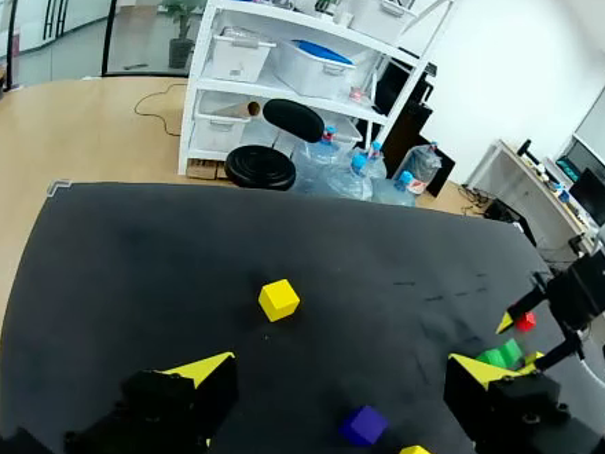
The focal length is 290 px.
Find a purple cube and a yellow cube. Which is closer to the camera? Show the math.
Purple cube: pixel (362, 428), depth ≈ 23.0 cm
Yellow cube: pixel (279, 300), depth ≈ 29.0 cm
Depths: 23.0 < 29.0
Answer: purple cube
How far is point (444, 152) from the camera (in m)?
2.386
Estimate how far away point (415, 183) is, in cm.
212.3
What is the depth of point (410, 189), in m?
2.162
